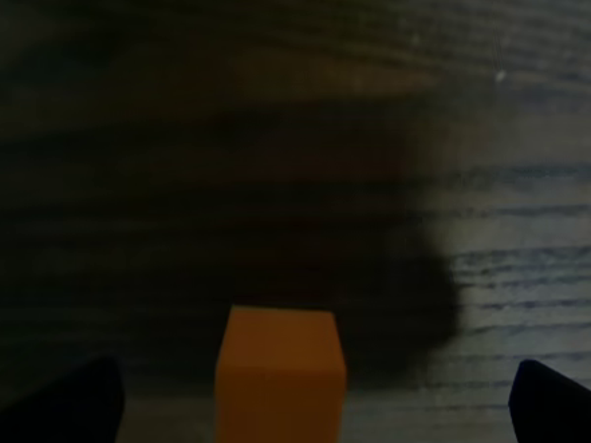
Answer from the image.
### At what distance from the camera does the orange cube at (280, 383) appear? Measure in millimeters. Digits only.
85

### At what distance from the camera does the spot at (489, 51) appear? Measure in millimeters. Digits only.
96

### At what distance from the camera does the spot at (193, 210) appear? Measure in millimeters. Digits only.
103

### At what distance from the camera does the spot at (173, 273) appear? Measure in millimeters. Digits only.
106

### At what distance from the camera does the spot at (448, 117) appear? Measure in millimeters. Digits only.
99

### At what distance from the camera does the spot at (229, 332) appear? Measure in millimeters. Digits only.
97

